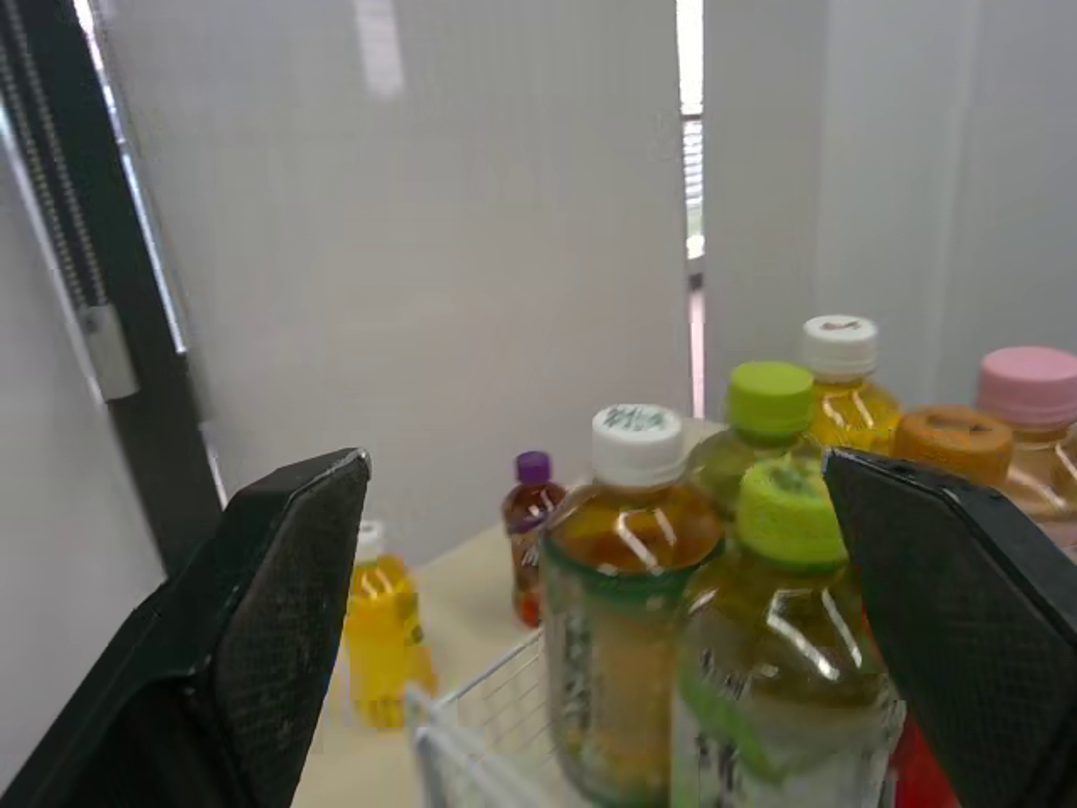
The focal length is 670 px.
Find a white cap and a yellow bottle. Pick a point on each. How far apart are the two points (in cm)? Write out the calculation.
White cap: at (636, 445), depth: about 21.0 cm
Yellow bottle: at (382, 632), depth: about 45.2 cm
Offset across the image: about 19.7 cm
Depth offset = 45.2 - 21.0 = 24.2 cm
Straight-line distance = sqrt(offset across the image^2 + depth offset^2) = sqrt(19.7^2 + 24.2^2) = 31.2 cm
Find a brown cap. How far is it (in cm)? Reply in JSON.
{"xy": [963, 441], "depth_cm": 21.2}
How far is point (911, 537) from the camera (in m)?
0.078
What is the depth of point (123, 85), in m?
0.537
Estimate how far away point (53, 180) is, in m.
0.496
